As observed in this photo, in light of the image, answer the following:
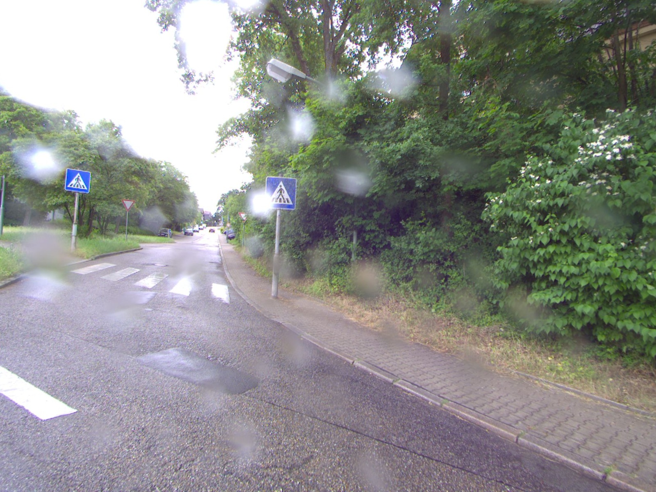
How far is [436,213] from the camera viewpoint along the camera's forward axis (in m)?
10.4

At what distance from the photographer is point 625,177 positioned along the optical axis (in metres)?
5.63

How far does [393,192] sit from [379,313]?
2.57m

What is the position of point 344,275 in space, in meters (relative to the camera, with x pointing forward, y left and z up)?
(11.02, -0.43, -0.78)

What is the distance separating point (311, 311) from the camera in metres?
9.34

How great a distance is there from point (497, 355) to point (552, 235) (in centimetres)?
192

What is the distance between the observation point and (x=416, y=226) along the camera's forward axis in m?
9.18

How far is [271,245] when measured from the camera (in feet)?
52.5

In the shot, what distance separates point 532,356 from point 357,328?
10.1 ft

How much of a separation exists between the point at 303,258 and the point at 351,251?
286 centimetres

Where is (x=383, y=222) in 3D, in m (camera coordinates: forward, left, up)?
(10.69, -1.45, 0.60)

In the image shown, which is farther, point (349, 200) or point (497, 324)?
point (349, 200)

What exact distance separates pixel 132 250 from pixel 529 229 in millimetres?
21974

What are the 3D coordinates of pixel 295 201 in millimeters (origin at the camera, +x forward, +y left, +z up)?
(11030, 884, 1152)

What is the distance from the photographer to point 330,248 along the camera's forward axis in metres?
12.0

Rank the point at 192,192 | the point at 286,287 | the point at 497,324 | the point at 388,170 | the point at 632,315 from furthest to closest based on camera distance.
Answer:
1. the point at 192,192
2. the point at 286,287
3. the point at 388,170
4. the point at 497,324
5. the point at 632,315

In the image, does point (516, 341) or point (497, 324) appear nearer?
point (516, 341)

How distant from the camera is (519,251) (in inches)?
251

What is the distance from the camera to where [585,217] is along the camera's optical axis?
5.52 metres

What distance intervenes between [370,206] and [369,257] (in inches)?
57.0

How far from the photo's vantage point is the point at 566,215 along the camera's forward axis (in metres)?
5.96

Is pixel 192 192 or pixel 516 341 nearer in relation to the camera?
pixel 516 341

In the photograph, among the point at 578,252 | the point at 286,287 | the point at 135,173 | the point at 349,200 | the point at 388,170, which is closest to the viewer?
the point at 578,252
